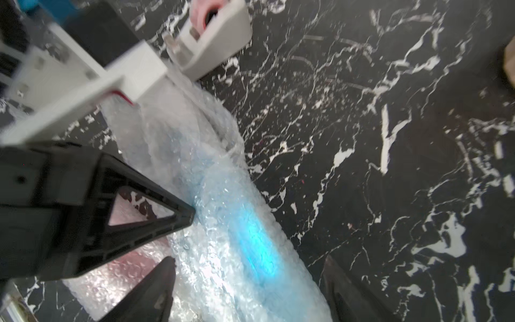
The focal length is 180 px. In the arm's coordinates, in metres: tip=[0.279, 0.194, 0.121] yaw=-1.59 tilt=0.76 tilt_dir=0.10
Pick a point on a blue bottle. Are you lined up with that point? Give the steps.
Blue bottle: at (259, 236)
Going straight down, the gripper lands at: (258, 250)
Error right in the image ≈ 0.001 m
Error up in the image ≈ 0.010 m
Image right, in the arm's axes = (cos(yaw), sin(yaw)) = (cos(-1.59), sin(-1.59)) = (-0.019, -1.000)
Image up, in the arm's axes = (-sin(yaw), cos(yaw)) = (1.000, -0.019)
Move = error right * image right + error up * image up = 0.001 * (-0.019, -1.000) + 0.010 * (1.000, -0.019) = (0.010, -0.001) m
New position = tip + move = (0.279, 0.194) + (0.010, -0.001) = (0.289, 0.193) m
Length of the move = sqrt(0.010^2 + (-0.001)^2) = 0.010 m
Lined up (within 0.02 m)? 0.010 < 0.02, so yes
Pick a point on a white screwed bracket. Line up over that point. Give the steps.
White screwed bracket: at (83, 80)
Going straight down, the gripper lands at: (258, 250)
Error right in the image ≈ -0.098 m
Error up in the image ≈ 0.095 m
Image right, in the arm's axes = (cos(yaw), sin(yaw)) = (cos(-1.59), sin(-1.59)) = (-0.019, -1.000)
Image up, in the arm's axes = (-sin(yaw), cos(yaw)) = (1.000, -0.019)
Move = error right * image right + error up * image up = -0.098 * (-0.019, -1.000) + 0.095 * (1.000, -0.019) = (0.097, 0.096) m
New position = tip + move = (0.279, 0.194) + (0.097, 0.096) = (0.376, 0.290) m
Length of the move = sqrt(0.097^2 + 0.096^2) = 0.136 m
Already lined up (within 0.02 m)? 0.136 >= 0.02, so no
